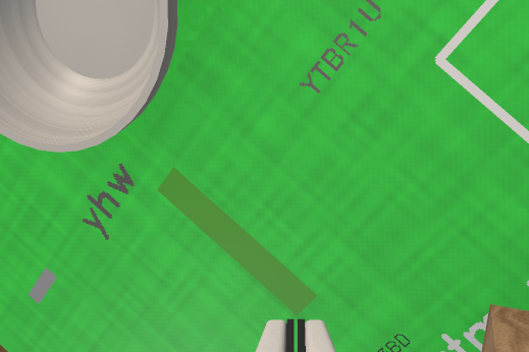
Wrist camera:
Prompt: How much more forward travel do the fingers need to be level with the bowl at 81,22?
A: 39 millimetres B: 126 millimetres C: 70 millimetres
Response: B

Prompt: The bowl is on the left or the right of the end effector?
A: left B: right
Response: A

Prompt: How far laterally do the gripper fingers have to travel to be aligned with the surface at 49,204?
A: right by 119 millimetres B: left by 119 millimetres
Response: B

Prompt: Would the surface at 49,204 remain out ahead of the end effector after it moves 200 millimetres forward?
A: Yes B: No
Response: B

Prompt: If I want the jaws centered on the bowl vertically in the wrist view, how far up or down do I go?
A: up by 62 millimetres B: down by 62 millimetres
Response: A

